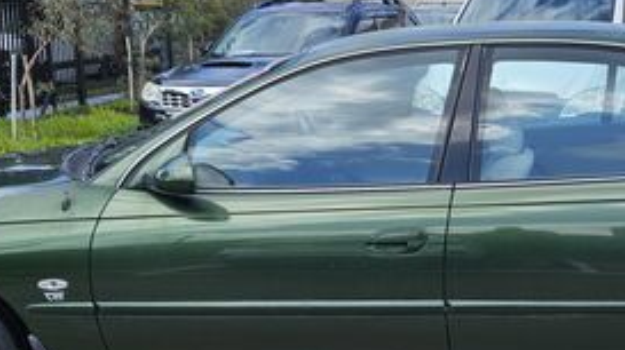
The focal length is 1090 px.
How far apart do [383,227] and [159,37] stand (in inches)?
602

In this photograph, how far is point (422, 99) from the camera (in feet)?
13.1

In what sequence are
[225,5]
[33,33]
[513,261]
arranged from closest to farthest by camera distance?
[513,261]
[33,33]
[225,5]

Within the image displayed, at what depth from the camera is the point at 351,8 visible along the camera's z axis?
1193cm

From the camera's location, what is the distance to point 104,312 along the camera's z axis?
400 centimetres

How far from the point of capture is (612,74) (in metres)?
3.89

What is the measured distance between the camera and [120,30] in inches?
600

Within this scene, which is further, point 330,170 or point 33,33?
point 33,33

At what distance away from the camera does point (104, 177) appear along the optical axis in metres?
4.13

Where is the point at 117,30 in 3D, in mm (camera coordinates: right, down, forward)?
(-2567, -1913, 15128)

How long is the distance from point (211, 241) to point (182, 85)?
6994mm

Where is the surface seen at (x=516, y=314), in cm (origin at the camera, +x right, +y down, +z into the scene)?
(71, 49, 375)

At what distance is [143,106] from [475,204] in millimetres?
7586

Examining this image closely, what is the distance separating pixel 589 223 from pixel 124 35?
40.9 ft

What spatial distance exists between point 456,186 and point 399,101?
404 mm

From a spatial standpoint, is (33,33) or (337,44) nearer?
(337,44)

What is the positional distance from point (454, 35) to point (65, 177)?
1.58 metres

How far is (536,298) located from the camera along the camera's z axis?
3.73 m

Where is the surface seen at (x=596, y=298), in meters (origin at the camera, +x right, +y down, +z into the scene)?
(0.99, 0.43, 3.69)

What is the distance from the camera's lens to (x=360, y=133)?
4004 mm

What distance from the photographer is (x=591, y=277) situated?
145 inches

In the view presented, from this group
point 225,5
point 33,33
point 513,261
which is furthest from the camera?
point 225,5

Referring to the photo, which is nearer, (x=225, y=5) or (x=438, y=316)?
(x=438, y=316)
